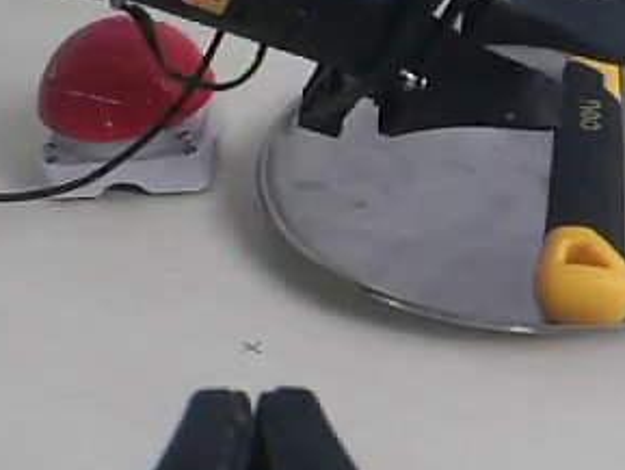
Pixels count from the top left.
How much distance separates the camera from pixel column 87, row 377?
16.9 inches
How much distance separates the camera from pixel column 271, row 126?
22.8 inches
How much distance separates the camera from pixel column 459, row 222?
19.1 inches
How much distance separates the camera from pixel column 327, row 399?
16.0 inches
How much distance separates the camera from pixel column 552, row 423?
15.2 inches
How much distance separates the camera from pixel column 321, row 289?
18.1 inches
